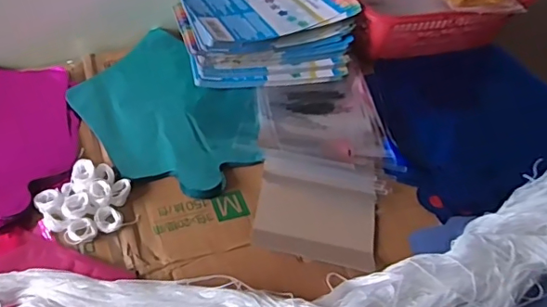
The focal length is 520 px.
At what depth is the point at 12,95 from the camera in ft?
1.973

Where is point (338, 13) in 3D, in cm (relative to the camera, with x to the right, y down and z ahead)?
(7.3, -16.5, 65.1)

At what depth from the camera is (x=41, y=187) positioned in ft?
1.690

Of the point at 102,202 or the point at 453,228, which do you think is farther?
the point at 453,228

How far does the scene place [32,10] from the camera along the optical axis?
0.653 m

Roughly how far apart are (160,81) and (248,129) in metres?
0.138

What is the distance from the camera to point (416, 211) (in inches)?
22.33

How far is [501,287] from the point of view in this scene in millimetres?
494

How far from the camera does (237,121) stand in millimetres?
606

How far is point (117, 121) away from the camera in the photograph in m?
0.588

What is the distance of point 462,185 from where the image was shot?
0.593 meters

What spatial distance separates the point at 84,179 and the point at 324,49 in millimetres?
335

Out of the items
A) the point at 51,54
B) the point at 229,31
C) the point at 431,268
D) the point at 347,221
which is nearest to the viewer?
the point at 431,268

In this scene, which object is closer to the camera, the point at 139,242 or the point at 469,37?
the point at 139,242

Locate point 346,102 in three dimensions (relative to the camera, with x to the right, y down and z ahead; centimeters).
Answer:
(8.5, -6.1, 66.0)

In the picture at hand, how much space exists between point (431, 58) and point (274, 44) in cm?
21.7

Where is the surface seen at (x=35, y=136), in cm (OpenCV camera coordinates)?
(-27.1, -2.0, 56.0)

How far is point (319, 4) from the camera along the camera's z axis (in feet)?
2.213

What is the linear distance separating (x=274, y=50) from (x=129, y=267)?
0.321 m

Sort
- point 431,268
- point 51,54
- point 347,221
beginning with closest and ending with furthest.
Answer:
1. point 431,268
2. point 347,221
3. point 51,54

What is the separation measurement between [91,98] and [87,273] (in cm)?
24.2

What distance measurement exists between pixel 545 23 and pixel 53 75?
1.178 metres
